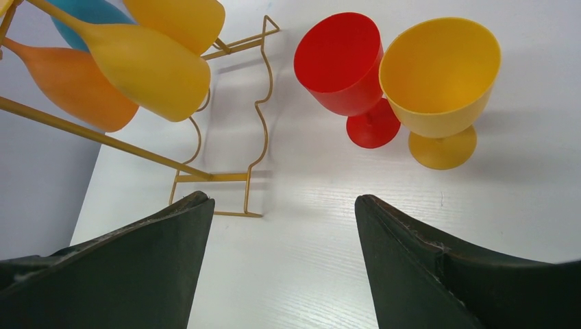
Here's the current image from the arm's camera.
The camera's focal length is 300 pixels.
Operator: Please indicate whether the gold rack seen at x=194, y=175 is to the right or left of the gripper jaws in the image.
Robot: Left.
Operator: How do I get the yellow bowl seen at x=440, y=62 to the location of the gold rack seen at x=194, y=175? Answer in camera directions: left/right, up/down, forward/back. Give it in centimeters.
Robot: Left by 27.3 cm; down by 10.7 cm; forward by 17.6 cm.
